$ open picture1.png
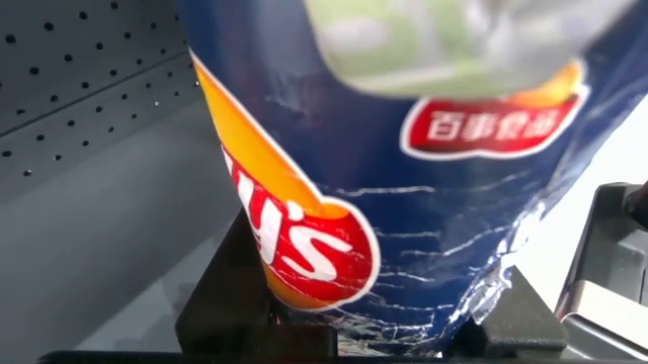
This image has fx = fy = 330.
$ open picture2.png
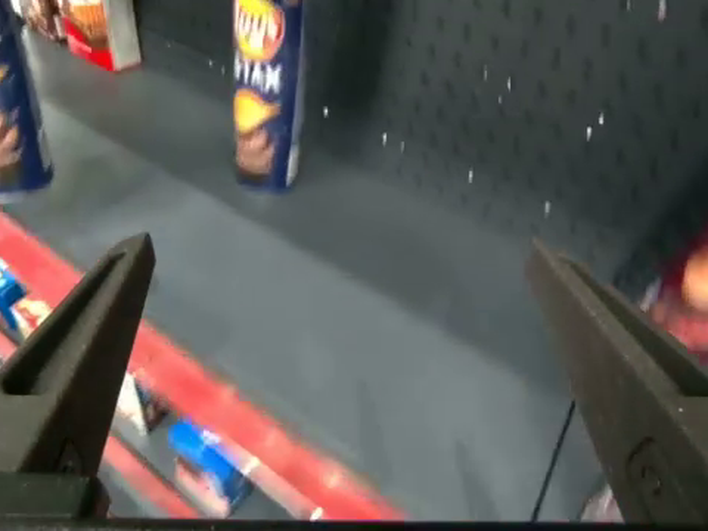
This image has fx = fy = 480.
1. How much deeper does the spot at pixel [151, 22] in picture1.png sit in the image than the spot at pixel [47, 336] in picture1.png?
About 8.0 cm
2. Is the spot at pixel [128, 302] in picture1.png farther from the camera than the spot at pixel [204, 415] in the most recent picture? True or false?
False
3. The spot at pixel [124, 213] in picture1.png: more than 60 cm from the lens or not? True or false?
False
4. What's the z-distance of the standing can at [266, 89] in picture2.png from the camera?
About 39.6 cm
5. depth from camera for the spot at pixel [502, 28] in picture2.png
About 39.0 cm
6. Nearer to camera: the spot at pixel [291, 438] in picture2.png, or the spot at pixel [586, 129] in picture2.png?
The spot at pixel [291, 438] in picture2.png
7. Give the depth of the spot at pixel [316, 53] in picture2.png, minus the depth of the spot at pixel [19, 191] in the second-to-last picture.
21.6 cm
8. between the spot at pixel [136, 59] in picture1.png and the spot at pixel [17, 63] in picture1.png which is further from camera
The spot at pixel [136, 59] in picture1.png
